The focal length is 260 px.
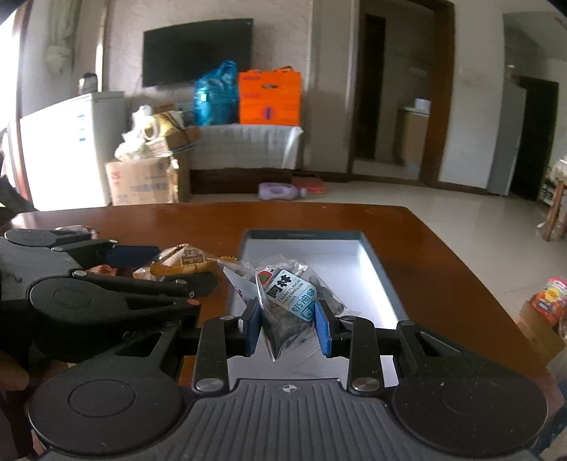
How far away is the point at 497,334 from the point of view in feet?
0.904

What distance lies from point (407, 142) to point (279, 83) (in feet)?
8.050

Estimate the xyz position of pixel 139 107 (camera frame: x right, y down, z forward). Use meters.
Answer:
(-1.453, -1.308, 2.043)

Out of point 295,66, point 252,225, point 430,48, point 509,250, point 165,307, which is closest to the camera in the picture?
point 165,307

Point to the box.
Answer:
[376, 255]

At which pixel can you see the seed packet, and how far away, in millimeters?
(289,301), 136 millimeters

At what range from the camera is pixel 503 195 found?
291.6 cm

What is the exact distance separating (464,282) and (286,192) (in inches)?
65.56

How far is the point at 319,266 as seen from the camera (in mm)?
385

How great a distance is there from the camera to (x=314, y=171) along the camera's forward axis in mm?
2503

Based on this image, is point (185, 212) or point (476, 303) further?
point (185, 212)

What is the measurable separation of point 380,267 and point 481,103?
330.7cm

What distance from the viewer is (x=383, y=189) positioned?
2.445 meters

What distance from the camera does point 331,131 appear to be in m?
2.313

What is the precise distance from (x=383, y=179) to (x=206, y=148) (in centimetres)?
184.8

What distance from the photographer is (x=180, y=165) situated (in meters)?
1.634

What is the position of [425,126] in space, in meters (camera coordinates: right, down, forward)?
(1.783, -1.511, 2.892)

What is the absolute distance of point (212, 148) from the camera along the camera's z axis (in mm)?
1882

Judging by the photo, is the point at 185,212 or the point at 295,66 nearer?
the point at 185,212
